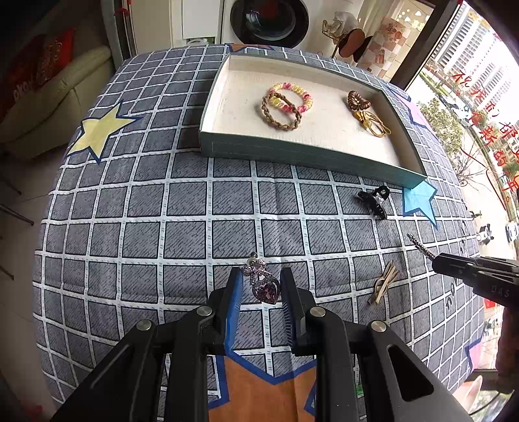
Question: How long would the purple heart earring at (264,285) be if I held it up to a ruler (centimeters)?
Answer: 3.4 cm

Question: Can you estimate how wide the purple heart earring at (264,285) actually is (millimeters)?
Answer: 16 mm

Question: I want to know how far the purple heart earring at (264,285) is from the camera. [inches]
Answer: 5.0 in

